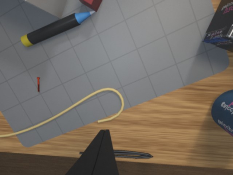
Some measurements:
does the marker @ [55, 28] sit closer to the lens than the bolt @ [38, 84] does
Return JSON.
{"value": true}
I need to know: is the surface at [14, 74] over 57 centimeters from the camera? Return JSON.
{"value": false}
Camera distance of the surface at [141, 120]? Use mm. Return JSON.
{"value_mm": 245}
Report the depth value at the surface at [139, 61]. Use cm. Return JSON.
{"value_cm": 22}
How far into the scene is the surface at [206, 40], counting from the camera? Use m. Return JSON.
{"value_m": 0.20}
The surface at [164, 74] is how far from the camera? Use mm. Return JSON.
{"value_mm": 224}
